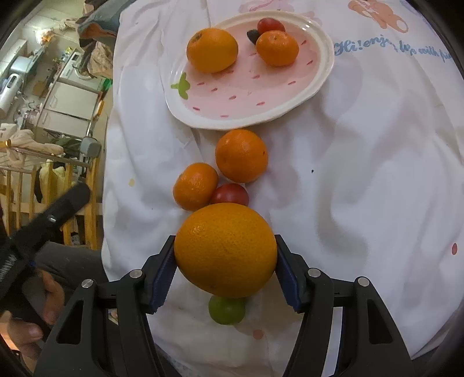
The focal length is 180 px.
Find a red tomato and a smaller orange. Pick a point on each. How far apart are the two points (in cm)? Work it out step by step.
Red tomato: at (229, 192), depth: about 14.6 cm
Smaller orange: at (194, 187), depth: about 14.8 cm
Difference in the image plane: about 3.0 cm
Depth difference = 14.8 - 14.6 = 0.2 cm
Straight-line distance = sqrt(difference in the image plane^2 + depth difference^2) = sqrt(3.0^2 + 0.2^2) = 3.0 cm
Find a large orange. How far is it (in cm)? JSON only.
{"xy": [224, 245], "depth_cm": 8.8}
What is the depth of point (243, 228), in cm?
9.2
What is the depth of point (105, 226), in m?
0.22
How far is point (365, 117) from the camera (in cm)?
9.8
